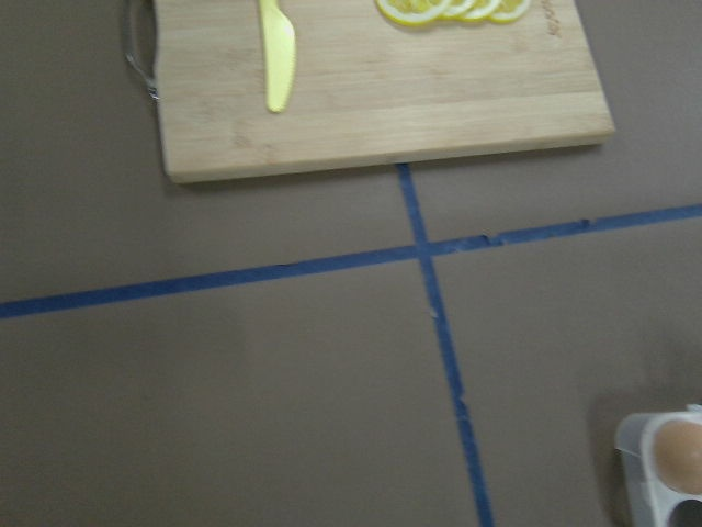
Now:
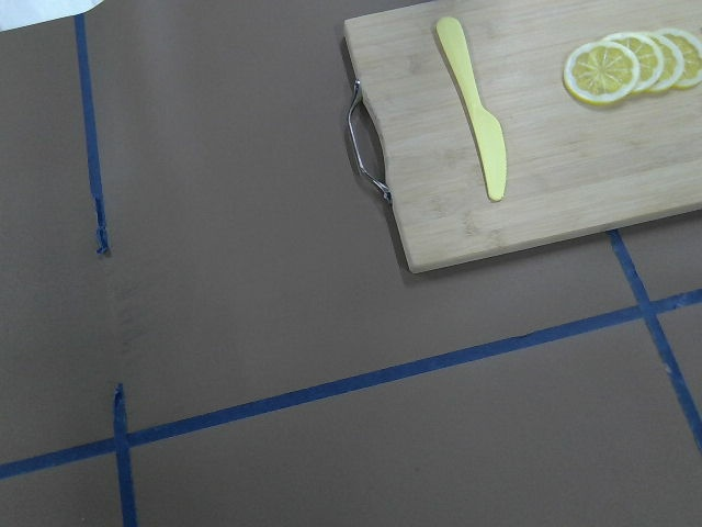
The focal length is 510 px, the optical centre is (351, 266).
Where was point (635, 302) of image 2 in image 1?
[412, 241]
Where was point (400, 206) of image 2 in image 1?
[164, 104]
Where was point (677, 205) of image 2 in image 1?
[468, 143]
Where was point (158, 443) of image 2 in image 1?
out of view
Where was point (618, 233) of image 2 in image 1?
[407, 167]
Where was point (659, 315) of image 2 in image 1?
[435, 258]
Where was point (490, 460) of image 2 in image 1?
[223, 396]
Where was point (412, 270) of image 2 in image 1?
[172, 179]
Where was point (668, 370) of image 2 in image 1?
[434, 315]
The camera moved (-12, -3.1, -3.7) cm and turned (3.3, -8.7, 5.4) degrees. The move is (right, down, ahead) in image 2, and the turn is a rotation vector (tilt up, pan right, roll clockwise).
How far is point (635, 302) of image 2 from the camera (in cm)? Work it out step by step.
Same point in image 1: (412, 241)
Lens distortion: small
With the camera's turn undone = (412, 241) rotated by (-3.3, 8.7, -5.4) degrees = (491, 261)
Parallax in x = 491 − 635 = -144 px
Pixels from centre = 491 − 351 = 140 px
Depth = (focal length × move right − pixels from centre × move ahead) / parallax = (510 × (-12) − 140 × (-3.7)) / (-144) = (-6120 − (-518)) / (-144) = -5602 / (-144) = 38.9 cm
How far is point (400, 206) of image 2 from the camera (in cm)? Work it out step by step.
Same point in image 1: (164, 104)
Lens distortion: small
With the camera's turn undone = (164, 104) rotated by (-3.3, 8.7, -5.4) degrees = (238, 156)
Parallax in x = 238 − 400 = -162 px
Pixels from centre = 238 − 351 = -113 px
Depth = (focal length × move right − pixels from centre × move ahead) / parallax = (510 × (-12) − (-113) × (-3.7)) / (-162) = (-6120 − 418.1) / (-162) = -6538.1 / (-162) = 40.4 cm
